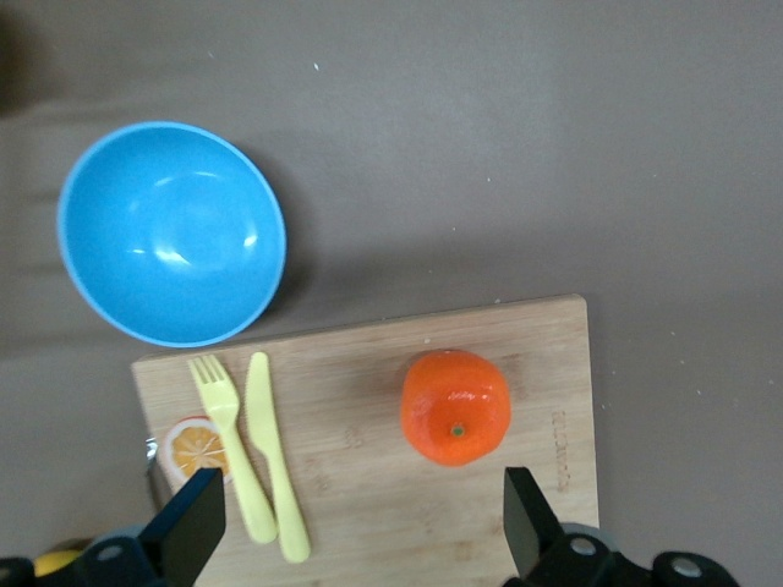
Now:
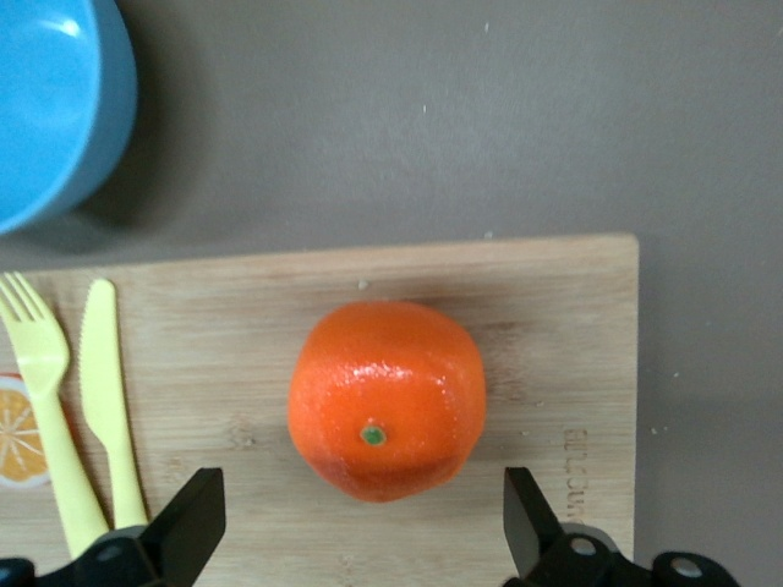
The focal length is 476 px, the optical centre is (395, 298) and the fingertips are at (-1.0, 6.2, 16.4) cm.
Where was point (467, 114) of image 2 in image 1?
[479, 229]
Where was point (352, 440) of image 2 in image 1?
[446, 434]
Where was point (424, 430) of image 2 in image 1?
[483, 426]
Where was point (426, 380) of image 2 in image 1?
[482, 399]
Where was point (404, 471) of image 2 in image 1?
[473, 448]
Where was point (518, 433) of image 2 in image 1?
[525, 417]
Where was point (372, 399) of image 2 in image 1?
[455, 411]
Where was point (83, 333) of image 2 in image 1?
[247, 386]
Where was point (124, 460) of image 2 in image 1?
[278, 463]
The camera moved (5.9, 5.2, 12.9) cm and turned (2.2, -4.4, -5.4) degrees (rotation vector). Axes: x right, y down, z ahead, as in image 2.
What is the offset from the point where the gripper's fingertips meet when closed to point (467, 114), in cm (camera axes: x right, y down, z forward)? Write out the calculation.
Match in image 1: (479, 229)
Lens distortion: small
Corrected for the turn = (479, 229) rotated by (-2.2, 4.4, 5.4) degrees = (522, 257)
Disparity in y = 257 - 114 = 143 px
Pixels from centre = 257 - 298 = -41 px
Depth = (focal length * move down - pixels from centre * move ahead) / disparity = (476 * 5.2 - (-41) * 12.9) / 143 = (2475.2 - (-528.9)) / 143 = 3004.1 / 143 = 21.0 cm
Right of the camera = (x - centre x) * depth / focal length = (467 - 395) * 21.0 / 476 = 3.2 cm
Down from the camera = (y - centre y) * depth / focal length = (114 - 298) * 21.0 / 476 = -8.1 cm
From the fingertips = (right, down, depth) - fingertips = (3.2, -8.1, 21.0) - (-1.0, 6.2, 16.4) = (4.2, -14.3, 4.6) cm
Would the fingertips close on that exact spot? no
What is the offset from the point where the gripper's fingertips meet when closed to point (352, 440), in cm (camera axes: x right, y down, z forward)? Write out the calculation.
Match in image 1: (446, 434)
Lens distortion: small
Corrected for the turn = (446, 434) rotated by (-2.2, 4.4, 5.4) degrees = (470, 462)
Disparity in x = 470 - 352 = 118 px
Pixels from centre = 470 - 395 = 75 px
Depth = (focal length * move right - pixels from centre * move ahead) / disparity = (476 * 5.9 - 75 * 12.9) / 118 = (2808.4 - 967.5) / 118 = 1840.9 / 118 = 15.6 cm
Right of the camera = (x - centre x) * depth / focal length = (352 - 395) * 15.6 / 476 = -1.4 cm
Down from the camera = (y - centre y) * depth / focal length = (440 - 298) * 15.6 / 476 = 4.7 cm
From the fingertips = (right, down, depth) - fingertips = (-1.4, 4.7, 15.6) - (-1.0, 6.2, 16.4) = (-0.4, -1.5, -0.8) cm
Would the fingertips close on that exact spot? maybe
